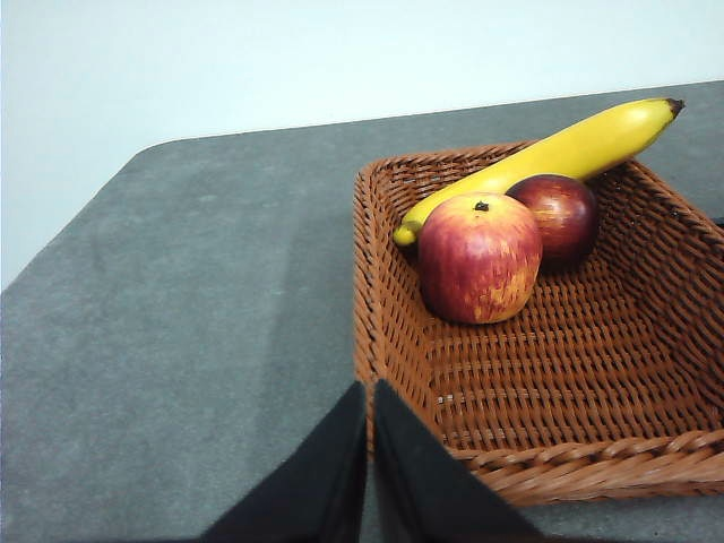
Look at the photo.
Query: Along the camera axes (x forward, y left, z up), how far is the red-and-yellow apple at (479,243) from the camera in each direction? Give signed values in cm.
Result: (26.6, -5.6, 1.5)
